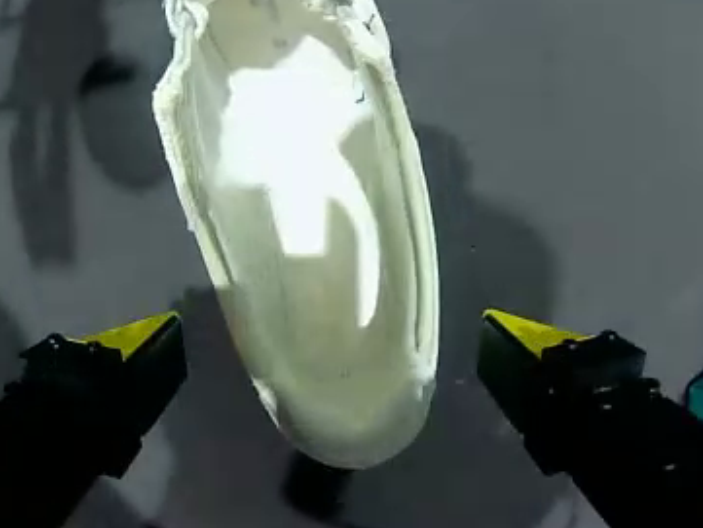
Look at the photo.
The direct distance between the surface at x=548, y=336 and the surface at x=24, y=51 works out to 34 centimetres.
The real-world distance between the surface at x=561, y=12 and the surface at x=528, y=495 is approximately 33 centimetres.
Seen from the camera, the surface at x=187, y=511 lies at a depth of 23 centimetres.
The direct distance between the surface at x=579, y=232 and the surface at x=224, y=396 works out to 23 centimetres.
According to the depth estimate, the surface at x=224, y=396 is 22 centimetres from the camera.
